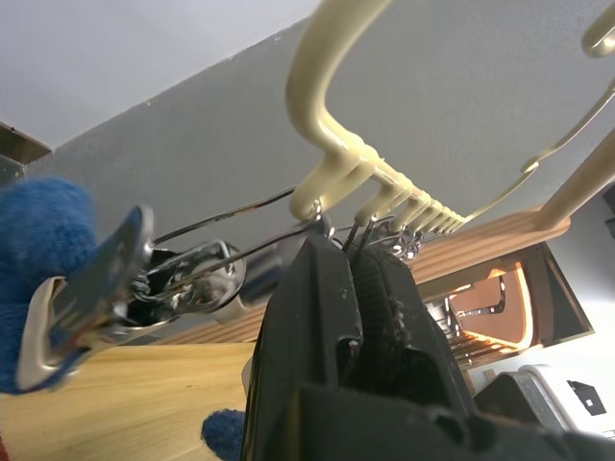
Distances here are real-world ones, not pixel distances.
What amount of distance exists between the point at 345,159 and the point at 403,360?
0.153 ft

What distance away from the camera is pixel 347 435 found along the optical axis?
45 mm

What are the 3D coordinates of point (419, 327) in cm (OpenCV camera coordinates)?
(2.0, 1.7, 6.7)

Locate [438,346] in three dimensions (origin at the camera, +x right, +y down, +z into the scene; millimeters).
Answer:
(23, 20, 65)

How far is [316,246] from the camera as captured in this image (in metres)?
0.08

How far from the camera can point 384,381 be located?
0.07m

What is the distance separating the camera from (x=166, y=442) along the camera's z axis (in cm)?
30.5

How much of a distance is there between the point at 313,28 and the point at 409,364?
0.225 ft

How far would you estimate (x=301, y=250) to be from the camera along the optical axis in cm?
8.2

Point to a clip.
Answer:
(115, 278)

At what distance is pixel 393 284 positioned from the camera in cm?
7.5

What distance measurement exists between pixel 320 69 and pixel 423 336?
0.192ft

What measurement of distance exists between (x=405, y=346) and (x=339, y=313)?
1.2 centimetres

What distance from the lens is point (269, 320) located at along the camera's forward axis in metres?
0.07

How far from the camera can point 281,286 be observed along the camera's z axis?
0.08 meters
